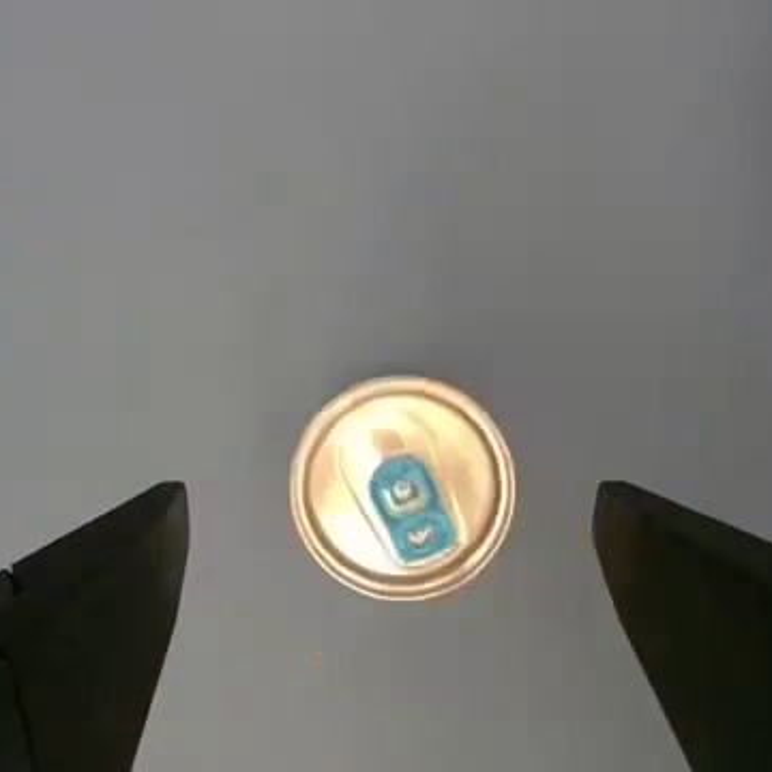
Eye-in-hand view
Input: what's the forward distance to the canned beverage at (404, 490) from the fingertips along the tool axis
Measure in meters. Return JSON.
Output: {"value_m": 0.051}
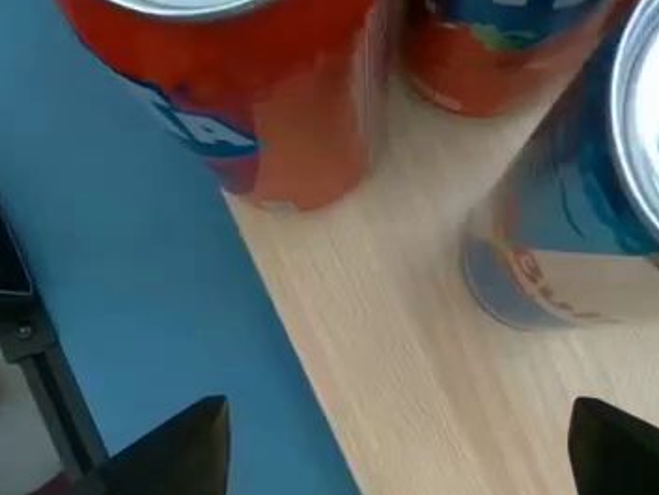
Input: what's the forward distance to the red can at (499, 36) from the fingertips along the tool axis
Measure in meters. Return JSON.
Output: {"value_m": 0.071}
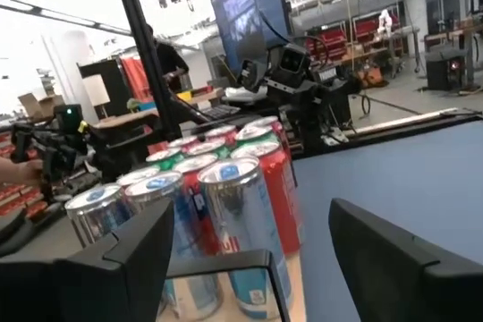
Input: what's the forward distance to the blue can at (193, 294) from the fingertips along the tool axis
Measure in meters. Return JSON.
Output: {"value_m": 0.089}
